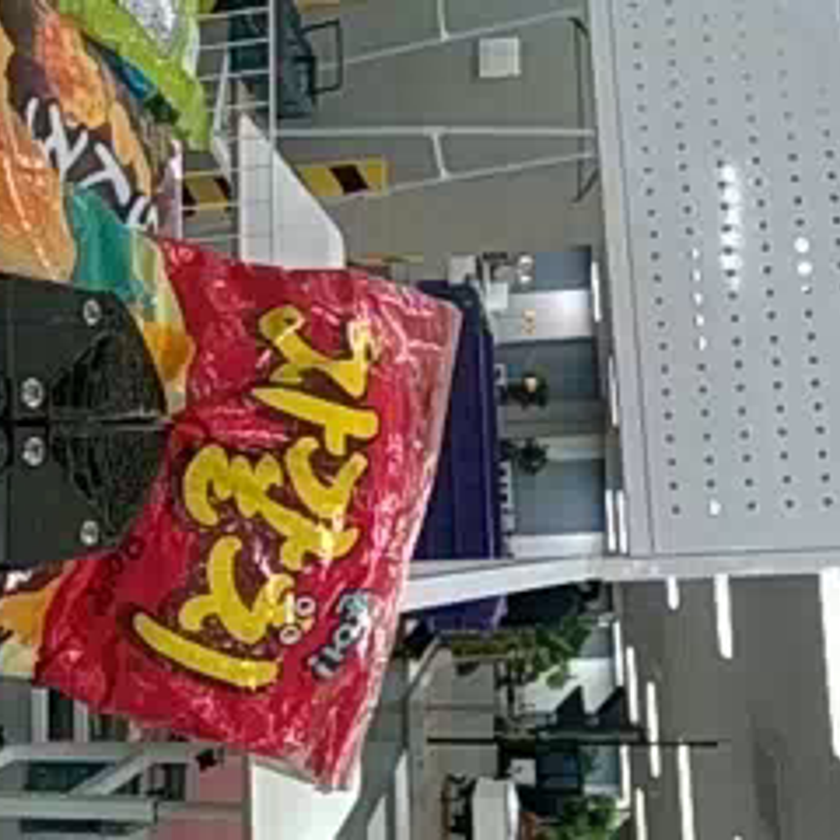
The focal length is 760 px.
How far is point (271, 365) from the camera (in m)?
0.25
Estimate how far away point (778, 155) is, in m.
0.54
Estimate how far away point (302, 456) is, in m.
0.24
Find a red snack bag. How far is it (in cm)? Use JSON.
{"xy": [222, 628], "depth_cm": 23.1}
